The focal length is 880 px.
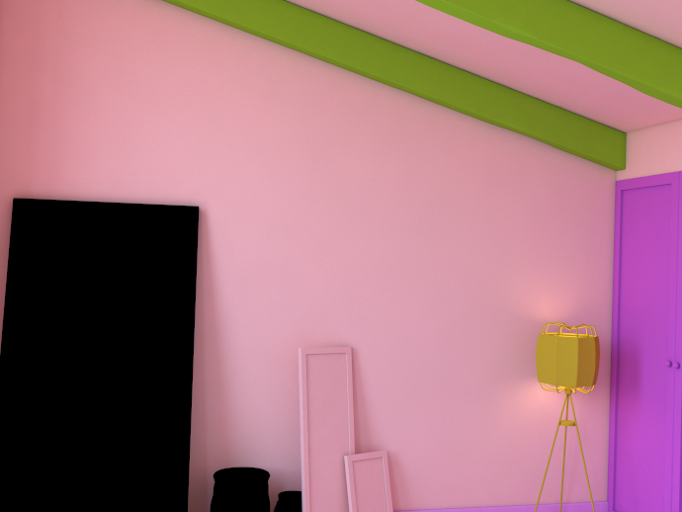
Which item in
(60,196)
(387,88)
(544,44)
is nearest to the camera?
(544,44)

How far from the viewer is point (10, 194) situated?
5.73 metres

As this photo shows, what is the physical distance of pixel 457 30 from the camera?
5.51m

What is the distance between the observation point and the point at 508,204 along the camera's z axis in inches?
255

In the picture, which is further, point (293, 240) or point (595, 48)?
point (293, 240)

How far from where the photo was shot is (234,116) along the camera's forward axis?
238 inches

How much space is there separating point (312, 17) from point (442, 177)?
1.46 metres

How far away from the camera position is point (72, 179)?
581 centimetres

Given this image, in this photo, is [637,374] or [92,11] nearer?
[92,11]

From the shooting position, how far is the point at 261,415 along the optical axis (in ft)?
20.0

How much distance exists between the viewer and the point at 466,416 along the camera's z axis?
6411mm

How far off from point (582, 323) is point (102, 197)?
3608 millimetres

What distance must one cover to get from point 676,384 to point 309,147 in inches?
118

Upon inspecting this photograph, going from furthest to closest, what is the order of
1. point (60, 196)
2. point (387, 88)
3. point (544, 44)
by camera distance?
point (387, 88), point (60, 196), point (544, 44)

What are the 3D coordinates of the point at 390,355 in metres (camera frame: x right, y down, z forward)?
(0.36, 0.71, 6.28)

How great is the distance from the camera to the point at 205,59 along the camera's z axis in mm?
5991

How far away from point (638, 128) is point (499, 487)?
2851 millimetres

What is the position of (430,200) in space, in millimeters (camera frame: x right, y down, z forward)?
(652, -407, 6349)

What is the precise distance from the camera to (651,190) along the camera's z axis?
20.4 ft

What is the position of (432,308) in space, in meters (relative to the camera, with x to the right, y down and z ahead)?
(0.66, 0.38, 6.35)

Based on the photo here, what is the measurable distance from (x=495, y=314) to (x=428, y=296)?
54cm

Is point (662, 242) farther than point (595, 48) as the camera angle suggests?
Yes

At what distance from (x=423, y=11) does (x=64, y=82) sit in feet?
7.79
